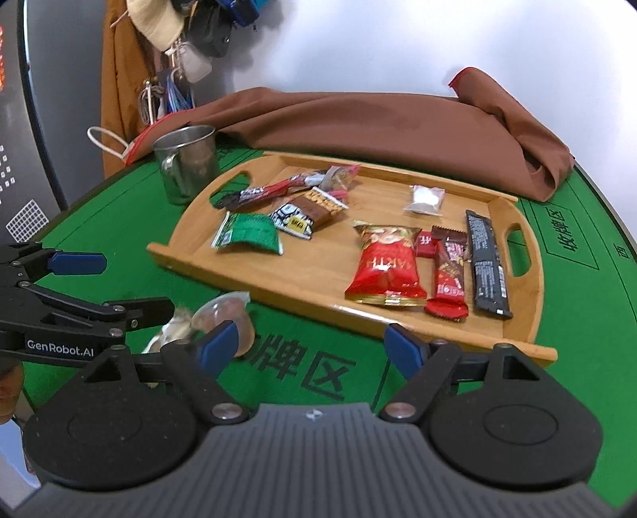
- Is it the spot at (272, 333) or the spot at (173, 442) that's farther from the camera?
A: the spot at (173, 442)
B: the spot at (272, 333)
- B
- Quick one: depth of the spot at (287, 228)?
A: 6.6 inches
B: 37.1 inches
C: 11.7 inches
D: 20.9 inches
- C
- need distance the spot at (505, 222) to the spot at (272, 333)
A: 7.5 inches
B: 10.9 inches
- B
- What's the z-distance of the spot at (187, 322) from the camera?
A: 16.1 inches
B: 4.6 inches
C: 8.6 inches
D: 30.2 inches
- C
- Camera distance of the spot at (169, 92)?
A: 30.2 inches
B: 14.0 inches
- A
